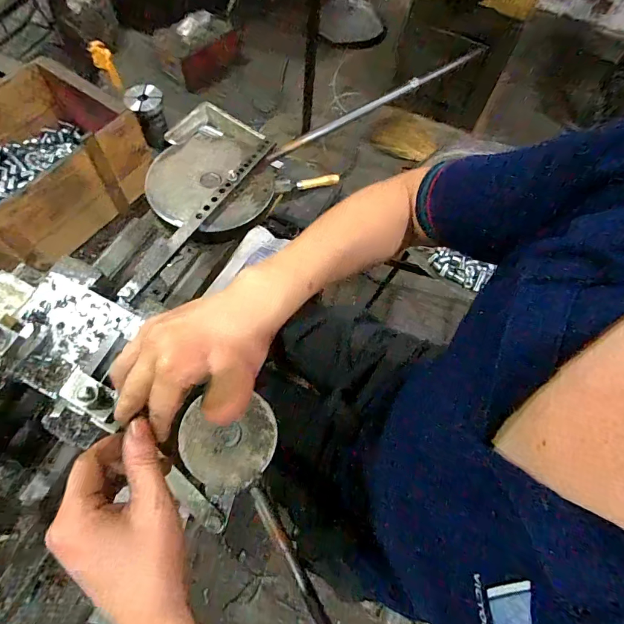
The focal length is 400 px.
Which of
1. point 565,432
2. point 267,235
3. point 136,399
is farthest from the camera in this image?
point 267,235

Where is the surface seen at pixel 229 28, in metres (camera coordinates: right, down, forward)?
(-0.423, -1.454, 1.979)

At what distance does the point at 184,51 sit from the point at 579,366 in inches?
92.86

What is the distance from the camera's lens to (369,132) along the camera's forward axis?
6.152 feet

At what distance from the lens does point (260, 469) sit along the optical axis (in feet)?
1.34

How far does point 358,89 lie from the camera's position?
1.89 meters

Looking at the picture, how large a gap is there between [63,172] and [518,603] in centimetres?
70.5

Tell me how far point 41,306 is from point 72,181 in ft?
0.88

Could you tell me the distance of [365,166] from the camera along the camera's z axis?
5.914 ft

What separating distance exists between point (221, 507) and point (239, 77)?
2.25 m

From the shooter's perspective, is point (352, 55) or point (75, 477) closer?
point (75, 477)

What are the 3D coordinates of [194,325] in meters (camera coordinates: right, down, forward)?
(-0.077, 0.009, 0.256)

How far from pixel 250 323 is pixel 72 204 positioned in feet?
1.68

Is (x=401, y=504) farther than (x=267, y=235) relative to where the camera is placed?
No

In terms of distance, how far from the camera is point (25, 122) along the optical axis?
702 millimetres

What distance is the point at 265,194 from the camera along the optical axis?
582mm

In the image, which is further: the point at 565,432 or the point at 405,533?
the point at 405,533

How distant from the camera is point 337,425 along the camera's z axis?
592 mm

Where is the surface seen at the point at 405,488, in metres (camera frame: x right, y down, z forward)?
(0.110, 0.210, 0.485)

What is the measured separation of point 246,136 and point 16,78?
41.4 cm

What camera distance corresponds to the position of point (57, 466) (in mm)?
439

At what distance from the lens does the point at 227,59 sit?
2032 millimetres

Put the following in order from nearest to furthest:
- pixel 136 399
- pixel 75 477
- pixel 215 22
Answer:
pixel 75 477 → pixel 136 399 → pixel 215 22
